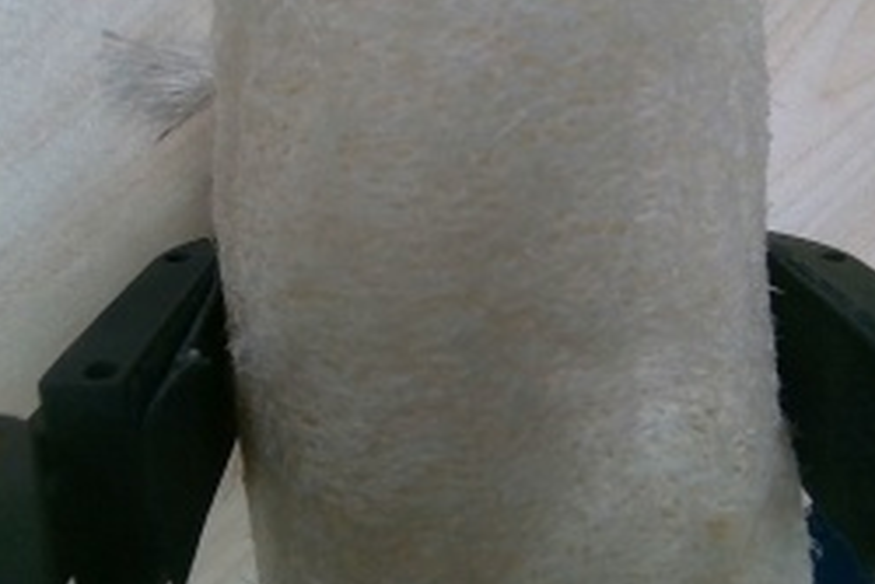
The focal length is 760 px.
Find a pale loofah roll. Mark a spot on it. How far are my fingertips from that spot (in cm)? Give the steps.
Where the fingertips would meet: at (488, 285), depth ~ 11.4 cm
Pale loofah roll: at (491, 82), depth ~ 6.6 cm
Ahead = object depth - fingertip depth = 6.6 - 11.4 = -4.8 cm
Right of the fingertips ~ -0.4 cm
Down from the fingertips ~ -2.1 cm
Distance = sqrt(ahead**2 + right**2 + down**2) = sqrt((-4.8)**2 + (-0.4)**2 + (-2.1)**2) = 5.3 cm
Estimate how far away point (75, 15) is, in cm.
10.0
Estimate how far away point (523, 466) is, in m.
0.07
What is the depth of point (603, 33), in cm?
6.7
